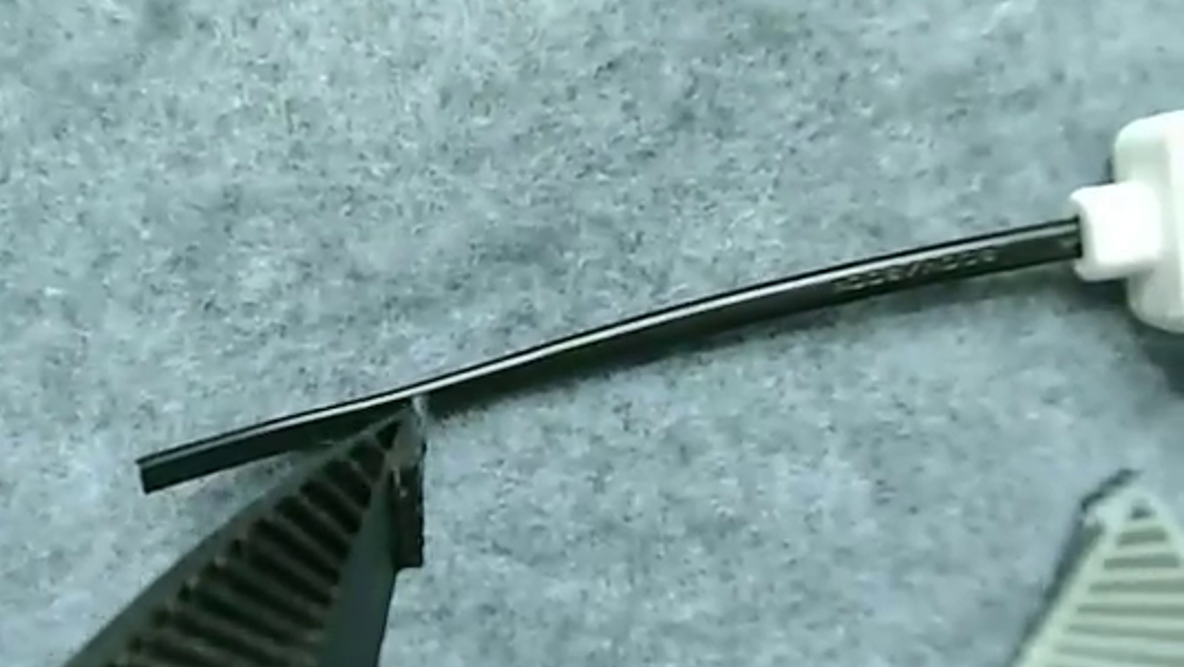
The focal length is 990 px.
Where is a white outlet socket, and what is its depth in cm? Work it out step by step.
Position in the image: (1158, 215)
Endpoints: (1127, 124), (1127, 301)
Span in the image = 301 - 124 = 177 px
Real span ~ 2.3 cm
Distance from the camera = focal length * real span / span in the image = 990 * 2.3 / 177 = 12.9 cm
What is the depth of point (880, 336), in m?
0.137
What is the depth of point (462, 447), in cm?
14.5
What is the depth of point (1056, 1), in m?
0.131
